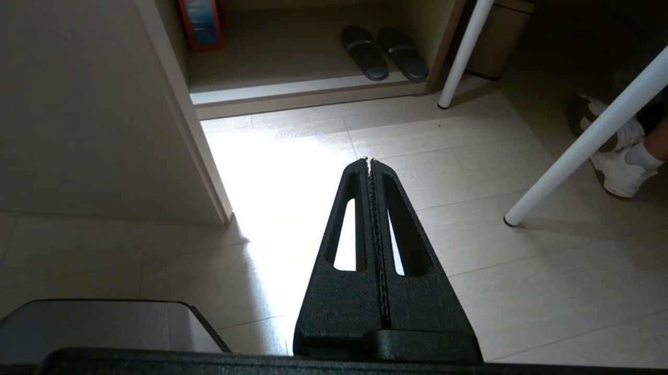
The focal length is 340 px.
From where the picture was taken, point (247, 40) is about 117.9 cm away.
The floor @ (469, 155) has a depth from the camera of 104.7 cm.
Measured from the camera, the farther of point (503, 32) and point (10, 295) is point (503, 32).
Along the camera's viewing axis, point (540, 296) is 82.2 cm out.
The range from the camera to point (214, 237) is 85.9 cm.
The depth at point (110, 212) is 81.0 cm.
Point (4, 101) is at a depth of 52.8 cm.
